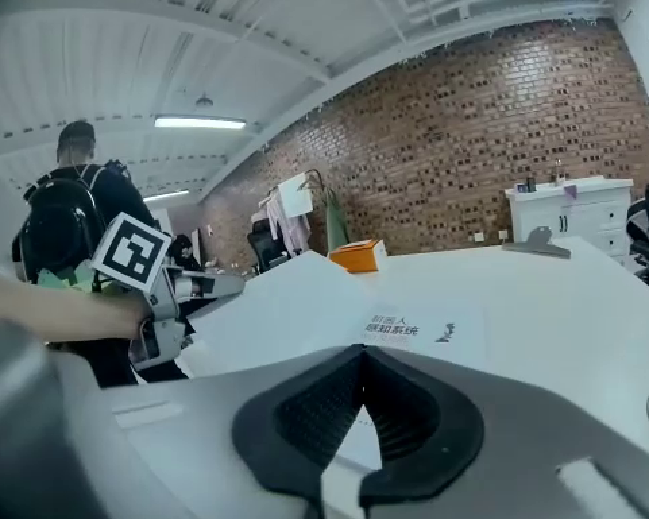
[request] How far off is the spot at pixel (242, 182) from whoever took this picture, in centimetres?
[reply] Roughly 393.0 centimetres.
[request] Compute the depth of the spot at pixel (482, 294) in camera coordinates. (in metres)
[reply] Roughly 0.268 metres.
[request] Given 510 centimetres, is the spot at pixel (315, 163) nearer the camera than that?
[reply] Yep.
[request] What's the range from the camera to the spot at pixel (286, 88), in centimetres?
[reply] Roughly 230.7 centimetres.
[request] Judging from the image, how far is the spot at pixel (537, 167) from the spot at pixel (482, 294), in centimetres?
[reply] Roughly 198.2 centimetres.
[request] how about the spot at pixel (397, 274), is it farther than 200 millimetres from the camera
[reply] Yep.
